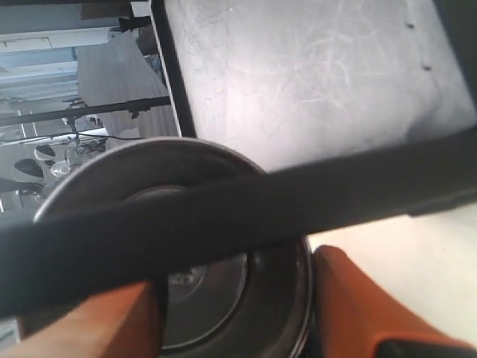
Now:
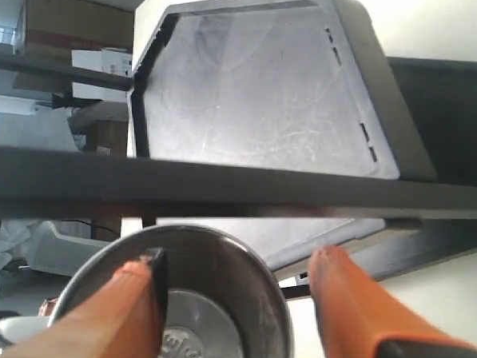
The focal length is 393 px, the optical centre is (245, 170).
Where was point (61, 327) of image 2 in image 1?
on the gripper
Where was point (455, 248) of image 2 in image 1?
out of view
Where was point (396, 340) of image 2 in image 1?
on the gripper
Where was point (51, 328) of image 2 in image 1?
on the gripper
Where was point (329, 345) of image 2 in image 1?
on the gripper
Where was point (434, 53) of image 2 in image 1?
out of view
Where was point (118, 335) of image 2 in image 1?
on the gripper
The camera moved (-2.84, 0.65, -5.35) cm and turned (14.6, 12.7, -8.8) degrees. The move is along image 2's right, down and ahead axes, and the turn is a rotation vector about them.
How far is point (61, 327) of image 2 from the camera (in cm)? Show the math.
In image 1: it moves with the camera, so can't triangulate
Depth ≈ 7.3 cm
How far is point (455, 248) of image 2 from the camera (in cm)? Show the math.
In image 1: out of view, so can't triangulate
Depth ≈ 29.4 cm
